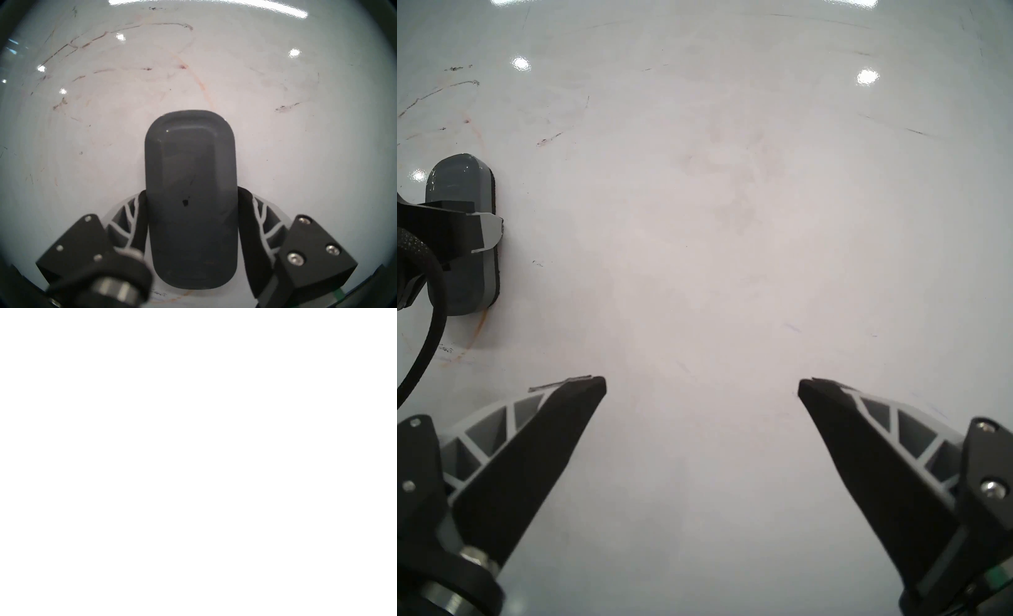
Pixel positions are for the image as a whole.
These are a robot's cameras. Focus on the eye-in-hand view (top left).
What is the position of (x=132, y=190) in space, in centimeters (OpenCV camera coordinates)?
(-5.3, 3.0, 12.0)

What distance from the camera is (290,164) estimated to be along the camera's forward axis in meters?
0.11

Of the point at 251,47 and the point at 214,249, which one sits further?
the point at 251,47

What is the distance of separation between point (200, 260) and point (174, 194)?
0.155 feet

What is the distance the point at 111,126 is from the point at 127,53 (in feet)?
0.22

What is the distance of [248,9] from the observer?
11.4 cm

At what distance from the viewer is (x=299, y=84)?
113mm

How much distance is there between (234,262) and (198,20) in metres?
0.19

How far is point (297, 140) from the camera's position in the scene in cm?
11.3

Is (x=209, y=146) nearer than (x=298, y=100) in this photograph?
Yes

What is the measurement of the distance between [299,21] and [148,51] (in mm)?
146

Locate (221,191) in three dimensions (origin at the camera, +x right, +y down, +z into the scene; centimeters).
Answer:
(1.5, 2.4, 9.2)

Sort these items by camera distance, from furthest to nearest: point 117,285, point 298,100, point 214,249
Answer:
point 298,100 → point 214,249 → point 117,285

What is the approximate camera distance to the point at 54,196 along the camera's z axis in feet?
0.41

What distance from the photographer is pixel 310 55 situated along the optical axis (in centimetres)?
11.2

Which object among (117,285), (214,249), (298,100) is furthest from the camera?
(298,100)

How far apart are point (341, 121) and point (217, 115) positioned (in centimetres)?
11.3

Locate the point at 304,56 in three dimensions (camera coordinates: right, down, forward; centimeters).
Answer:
(9.3, -8.4, 11.2)

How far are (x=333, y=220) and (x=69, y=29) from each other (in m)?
0.34

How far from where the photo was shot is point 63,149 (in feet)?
0.41

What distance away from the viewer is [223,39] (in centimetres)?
11.6

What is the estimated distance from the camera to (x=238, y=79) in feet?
0.38

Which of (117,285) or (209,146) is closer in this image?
(117,285)
